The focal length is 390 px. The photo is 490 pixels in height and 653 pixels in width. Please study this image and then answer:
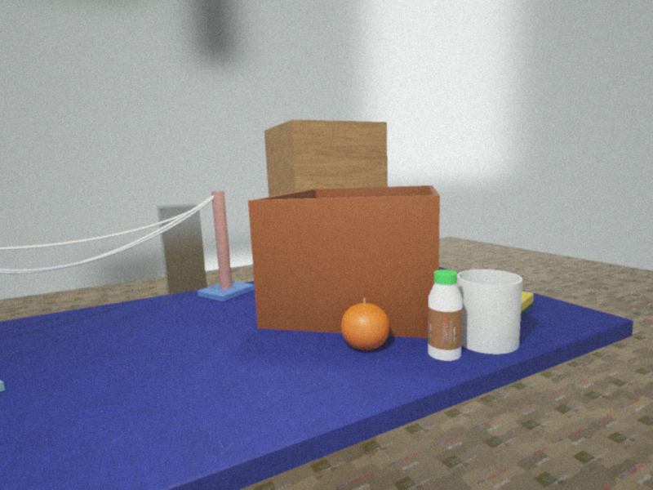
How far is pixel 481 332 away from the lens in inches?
21.37

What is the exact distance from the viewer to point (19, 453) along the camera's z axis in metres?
0.379

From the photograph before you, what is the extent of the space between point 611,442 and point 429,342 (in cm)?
170.3

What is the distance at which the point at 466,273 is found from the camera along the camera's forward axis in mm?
603

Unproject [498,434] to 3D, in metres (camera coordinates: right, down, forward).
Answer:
(0.771, 0.848, 1.736)

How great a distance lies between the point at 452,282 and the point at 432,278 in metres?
0.066

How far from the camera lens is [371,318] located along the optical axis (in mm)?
545

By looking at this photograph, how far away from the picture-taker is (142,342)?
2.063ft

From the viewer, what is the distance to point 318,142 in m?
1.947

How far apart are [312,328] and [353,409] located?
22.8cm

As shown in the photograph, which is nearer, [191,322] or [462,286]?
[462,286]

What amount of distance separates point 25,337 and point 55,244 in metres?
0.212

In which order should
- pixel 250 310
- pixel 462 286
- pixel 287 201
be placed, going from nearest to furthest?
pixel 462 286 < pixel 287 201 < pixel 250 310

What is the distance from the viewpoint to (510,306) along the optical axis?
0.531 meters

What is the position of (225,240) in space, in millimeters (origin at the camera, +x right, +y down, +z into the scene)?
(-220, -10, 846)

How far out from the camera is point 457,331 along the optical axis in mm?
524

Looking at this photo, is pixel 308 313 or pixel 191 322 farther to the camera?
pixel 191 322

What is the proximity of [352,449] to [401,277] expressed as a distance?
136.8 cm

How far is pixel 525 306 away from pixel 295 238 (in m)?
0.426

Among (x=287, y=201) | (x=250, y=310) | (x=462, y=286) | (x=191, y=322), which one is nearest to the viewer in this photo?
(x=462, y=286)

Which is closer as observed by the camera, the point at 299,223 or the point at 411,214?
the point at 411,214

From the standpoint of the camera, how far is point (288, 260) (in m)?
0.632

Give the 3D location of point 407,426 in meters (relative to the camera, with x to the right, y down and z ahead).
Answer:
(0.380, 0.850, 1.812)
